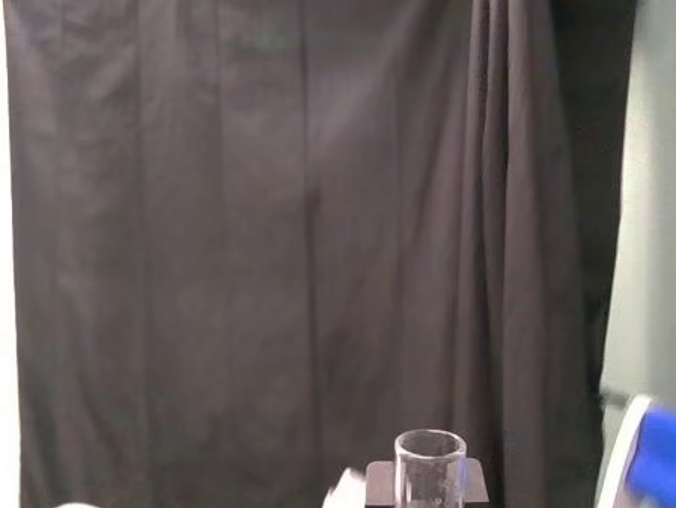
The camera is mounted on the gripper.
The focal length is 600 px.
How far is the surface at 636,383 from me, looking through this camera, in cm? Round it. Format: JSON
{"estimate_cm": 120}
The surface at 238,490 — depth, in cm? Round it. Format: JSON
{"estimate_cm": 124}
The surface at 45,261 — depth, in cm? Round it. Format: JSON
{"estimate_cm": 133}
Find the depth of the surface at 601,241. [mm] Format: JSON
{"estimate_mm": 1091}
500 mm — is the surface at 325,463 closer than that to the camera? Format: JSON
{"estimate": false}
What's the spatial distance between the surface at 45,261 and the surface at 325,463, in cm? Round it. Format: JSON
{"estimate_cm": 74}
